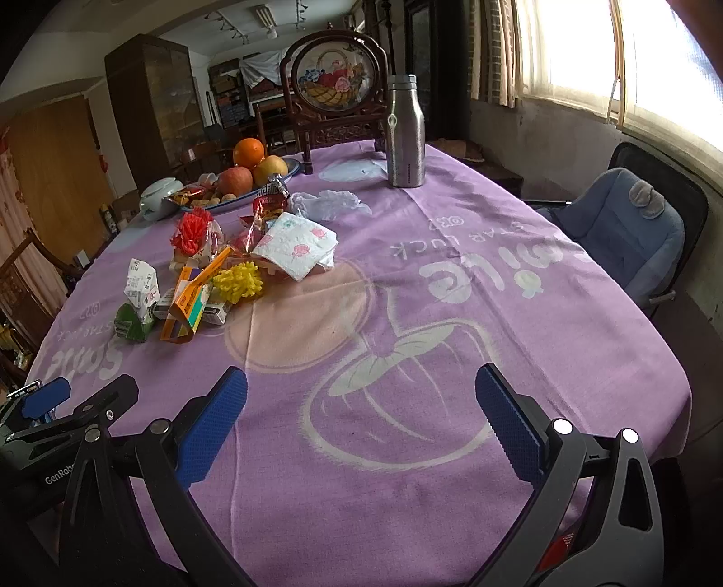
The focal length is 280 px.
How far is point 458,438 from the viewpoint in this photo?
15.9 centimetres

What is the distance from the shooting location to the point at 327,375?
0.697 feet

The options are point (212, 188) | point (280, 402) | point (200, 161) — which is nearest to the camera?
point (280, 402)

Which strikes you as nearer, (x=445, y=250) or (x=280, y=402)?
(x=280, y=402)

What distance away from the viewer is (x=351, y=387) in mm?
202

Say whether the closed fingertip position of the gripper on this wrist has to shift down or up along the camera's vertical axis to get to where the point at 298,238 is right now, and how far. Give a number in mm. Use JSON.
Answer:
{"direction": "up", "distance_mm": 93}

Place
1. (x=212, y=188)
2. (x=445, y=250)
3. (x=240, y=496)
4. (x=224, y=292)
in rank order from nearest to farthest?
(x=240, y=496) < (x=224, y=292) < (x=445, y=250) < (x=212, y=188)

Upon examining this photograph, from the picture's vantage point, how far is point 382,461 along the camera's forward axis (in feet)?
0.51

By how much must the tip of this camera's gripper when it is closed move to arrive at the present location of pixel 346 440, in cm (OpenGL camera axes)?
(-1.2, -6.7, -4.1)

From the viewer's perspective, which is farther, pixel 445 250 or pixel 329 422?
pixel 445 250

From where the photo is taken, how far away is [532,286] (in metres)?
0.26

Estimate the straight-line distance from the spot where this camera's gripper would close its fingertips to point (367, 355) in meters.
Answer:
0.10

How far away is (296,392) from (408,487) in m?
0.11

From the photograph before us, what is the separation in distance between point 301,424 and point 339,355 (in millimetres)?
67

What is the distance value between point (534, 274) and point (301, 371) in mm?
260

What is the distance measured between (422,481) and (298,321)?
0.18 metres

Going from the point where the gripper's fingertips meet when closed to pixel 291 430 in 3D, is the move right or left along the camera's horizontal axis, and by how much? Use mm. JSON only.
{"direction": "left", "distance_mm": 52}

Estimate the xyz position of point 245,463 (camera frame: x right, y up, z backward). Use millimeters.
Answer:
(-83, -125, -157)

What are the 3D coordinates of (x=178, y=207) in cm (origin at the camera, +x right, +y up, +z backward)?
(-48.3, 21.4, -59.3)

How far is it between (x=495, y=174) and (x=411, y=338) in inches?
52.78

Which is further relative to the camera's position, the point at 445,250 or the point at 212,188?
the point at 212,188

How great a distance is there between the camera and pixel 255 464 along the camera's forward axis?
0.16 m

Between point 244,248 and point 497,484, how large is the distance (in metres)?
0.34

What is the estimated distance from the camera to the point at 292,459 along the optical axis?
0.16 m

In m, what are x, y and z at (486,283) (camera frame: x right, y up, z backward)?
(0.128, 0.005, -0.269)

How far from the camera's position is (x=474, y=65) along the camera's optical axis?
895mm

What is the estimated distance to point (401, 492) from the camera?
0.14m
